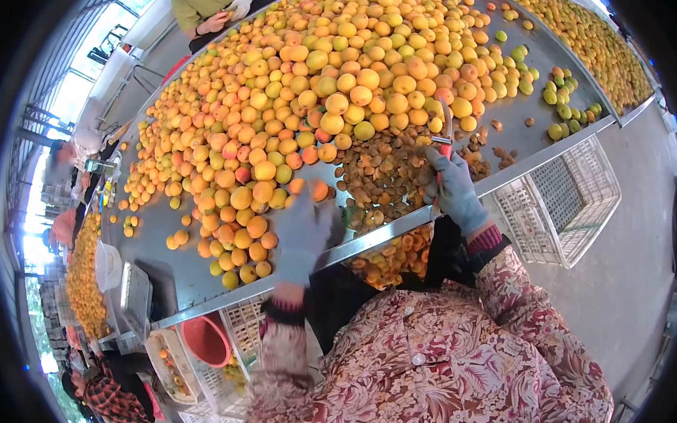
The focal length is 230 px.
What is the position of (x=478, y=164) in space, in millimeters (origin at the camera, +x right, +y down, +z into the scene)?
(271, -98, 377)

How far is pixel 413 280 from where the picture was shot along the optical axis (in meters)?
0.441

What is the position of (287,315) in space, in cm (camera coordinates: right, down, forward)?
(-7.1, 14.1, 28.2)

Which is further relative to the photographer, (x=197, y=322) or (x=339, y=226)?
(x=197, y=322)

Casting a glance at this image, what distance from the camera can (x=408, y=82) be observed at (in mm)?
382

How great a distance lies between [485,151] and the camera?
39.6 cm

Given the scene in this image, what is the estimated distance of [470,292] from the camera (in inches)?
12.38

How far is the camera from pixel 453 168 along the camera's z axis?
0.924 feet

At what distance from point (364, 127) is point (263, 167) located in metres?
0.219

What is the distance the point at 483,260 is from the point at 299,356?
29.6cm

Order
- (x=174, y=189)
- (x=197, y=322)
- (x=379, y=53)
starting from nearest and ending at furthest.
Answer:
(x=379, y=53) < (x=174, y=189) < (x=197, y=322)

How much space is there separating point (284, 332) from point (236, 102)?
0.536m

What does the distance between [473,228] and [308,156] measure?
329 millimetres

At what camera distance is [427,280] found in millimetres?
447

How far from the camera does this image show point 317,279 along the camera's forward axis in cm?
43.2

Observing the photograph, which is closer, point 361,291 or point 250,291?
point 250,291

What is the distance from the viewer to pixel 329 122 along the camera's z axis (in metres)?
0.417

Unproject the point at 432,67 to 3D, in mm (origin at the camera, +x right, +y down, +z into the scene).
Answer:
(196, -314, 384)

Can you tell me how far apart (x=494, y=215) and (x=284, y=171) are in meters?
0.716

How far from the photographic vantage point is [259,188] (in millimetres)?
416

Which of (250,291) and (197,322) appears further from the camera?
(197,322)

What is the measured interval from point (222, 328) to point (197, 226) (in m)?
0.349

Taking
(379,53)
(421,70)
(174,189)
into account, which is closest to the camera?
(421,70)
